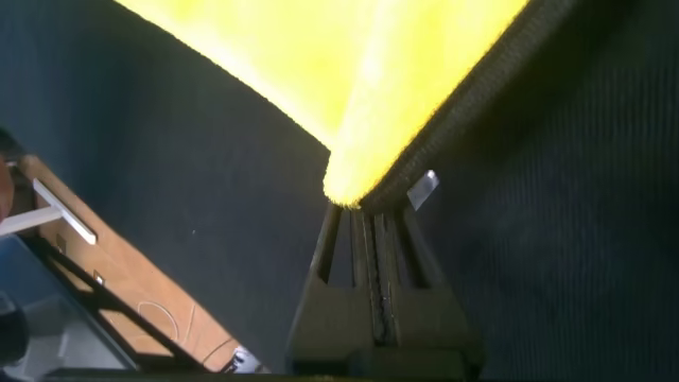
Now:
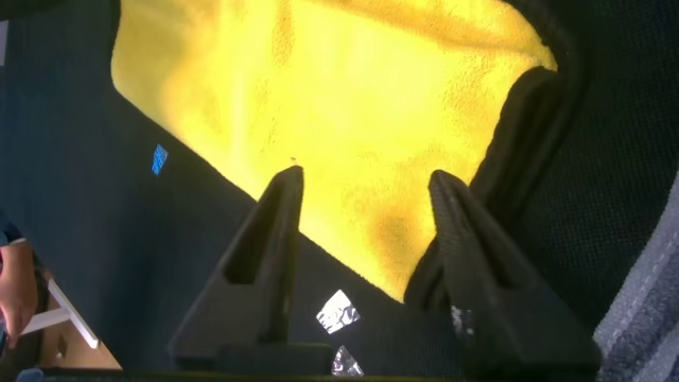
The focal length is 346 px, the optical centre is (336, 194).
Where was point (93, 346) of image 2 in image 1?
[92, 242]
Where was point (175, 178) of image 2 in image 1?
out of view
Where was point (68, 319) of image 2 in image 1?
[60, 218]
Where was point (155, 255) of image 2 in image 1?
[125, 70]
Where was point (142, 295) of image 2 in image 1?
[117, 131]
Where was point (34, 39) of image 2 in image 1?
out of view
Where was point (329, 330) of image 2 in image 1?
hidden
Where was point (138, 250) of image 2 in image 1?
[102, 70]
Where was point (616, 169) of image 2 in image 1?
out of view
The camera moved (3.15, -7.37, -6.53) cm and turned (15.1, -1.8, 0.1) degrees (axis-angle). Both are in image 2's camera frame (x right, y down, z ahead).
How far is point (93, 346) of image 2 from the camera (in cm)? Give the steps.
Match in image 1: (92, 242)
Lens distortion: small
With the camera's turn undone = (92, 242) rotated by (-15.1, 1.8, -0.1) degrees = (91, 339)
Shift in y = 339 - 346 = -7 px, too small to triangulate
Depth by eye: about 179.7 cm
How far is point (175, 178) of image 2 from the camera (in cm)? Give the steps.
Match in image 1: out of view, so can't triangulate
Depth by eye: about 28.7 cm
